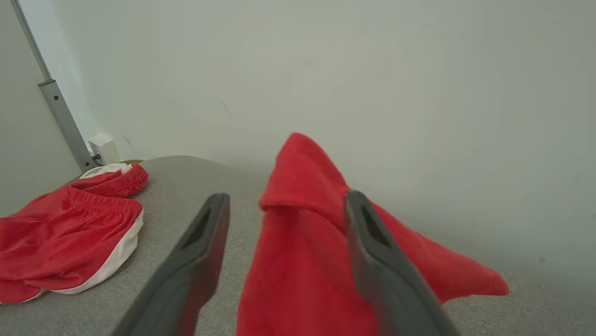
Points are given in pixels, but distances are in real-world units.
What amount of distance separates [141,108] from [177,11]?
0.309m

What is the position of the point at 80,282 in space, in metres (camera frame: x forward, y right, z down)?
(0.305, -0.201, 0.106)

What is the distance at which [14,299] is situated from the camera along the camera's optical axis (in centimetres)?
29.9

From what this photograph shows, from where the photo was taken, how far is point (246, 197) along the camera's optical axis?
0.431 metres

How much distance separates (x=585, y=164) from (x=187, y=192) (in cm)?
45.9

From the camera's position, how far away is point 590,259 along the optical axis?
0.372m

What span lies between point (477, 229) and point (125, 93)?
2.639ft

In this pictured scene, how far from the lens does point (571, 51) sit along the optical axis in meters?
0.303

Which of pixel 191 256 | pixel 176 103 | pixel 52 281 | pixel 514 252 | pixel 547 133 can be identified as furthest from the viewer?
pixel 176 103

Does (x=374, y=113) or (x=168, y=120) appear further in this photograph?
(x=168, y=120)

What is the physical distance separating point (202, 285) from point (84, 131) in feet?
3.588

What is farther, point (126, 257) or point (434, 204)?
point (434, 204)

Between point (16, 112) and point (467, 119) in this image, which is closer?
point (467, 119)

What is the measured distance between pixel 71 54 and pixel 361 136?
87.3 centimetres

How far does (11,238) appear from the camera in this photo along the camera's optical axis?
341 millimetres

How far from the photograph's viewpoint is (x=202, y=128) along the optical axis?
0.689 metres

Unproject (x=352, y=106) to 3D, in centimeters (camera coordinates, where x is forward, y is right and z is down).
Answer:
(46.3, 7.7, -8.6)

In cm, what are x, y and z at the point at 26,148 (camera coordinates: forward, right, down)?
(86.3, -71.8, -5.1)

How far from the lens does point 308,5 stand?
0.436m

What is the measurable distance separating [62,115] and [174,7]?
0.561 m

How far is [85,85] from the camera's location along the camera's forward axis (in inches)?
36.69

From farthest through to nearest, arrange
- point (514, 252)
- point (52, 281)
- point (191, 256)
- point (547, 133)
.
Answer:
point (514, 252) → point (547, 133) → point (52, 281) → point (191, 256)

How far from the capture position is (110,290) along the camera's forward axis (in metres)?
0.308
